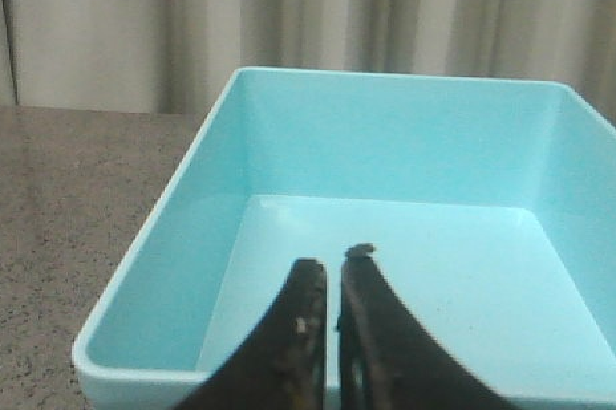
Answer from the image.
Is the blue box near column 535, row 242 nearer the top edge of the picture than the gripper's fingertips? yes
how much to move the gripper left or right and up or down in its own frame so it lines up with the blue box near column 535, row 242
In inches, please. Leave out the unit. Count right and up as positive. +5.7, -5.8
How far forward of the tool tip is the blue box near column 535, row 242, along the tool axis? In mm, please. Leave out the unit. 304
